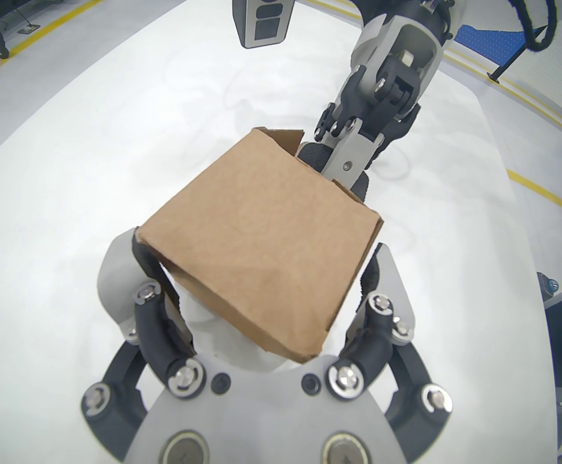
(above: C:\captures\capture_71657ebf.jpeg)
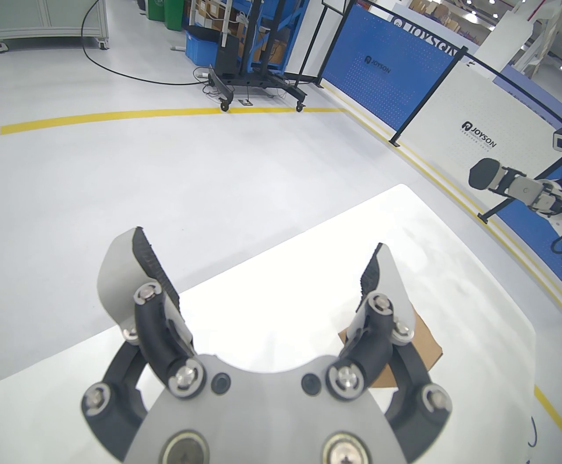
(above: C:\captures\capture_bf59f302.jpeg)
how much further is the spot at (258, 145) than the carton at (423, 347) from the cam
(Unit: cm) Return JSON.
{"result_cm": 142.3}
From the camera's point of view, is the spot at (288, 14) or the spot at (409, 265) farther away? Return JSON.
{"result": "spot at (288, 14)"}
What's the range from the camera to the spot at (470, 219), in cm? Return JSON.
{"result_cm": 228.0}
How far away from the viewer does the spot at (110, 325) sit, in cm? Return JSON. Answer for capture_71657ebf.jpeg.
{"result_cm": 12.7}
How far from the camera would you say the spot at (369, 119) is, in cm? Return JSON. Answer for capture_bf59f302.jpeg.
{"result_cm": 294.7}
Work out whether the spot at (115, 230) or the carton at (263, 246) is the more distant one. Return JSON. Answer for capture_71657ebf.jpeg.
{"result": "spot at (115, 230)"}
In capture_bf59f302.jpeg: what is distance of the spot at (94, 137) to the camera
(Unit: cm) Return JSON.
{"result_cm": 118.2}
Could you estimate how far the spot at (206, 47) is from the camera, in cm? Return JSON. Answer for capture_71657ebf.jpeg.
{"result_cm": 26.8}
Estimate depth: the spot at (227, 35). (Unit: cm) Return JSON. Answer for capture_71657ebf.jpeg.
{"result_cm": 29.1}
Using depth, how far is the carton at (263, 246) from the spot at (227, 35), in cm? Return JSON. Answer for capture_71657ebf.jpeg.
{"result_cm": 36.2}
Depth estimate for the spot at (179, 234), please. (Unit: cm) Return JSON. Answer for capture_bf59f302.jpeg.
{"result_cm": 100.1}
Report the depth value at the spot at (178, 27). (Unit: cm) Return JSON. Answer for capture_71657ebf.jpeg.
{"result_cm": 27.5}
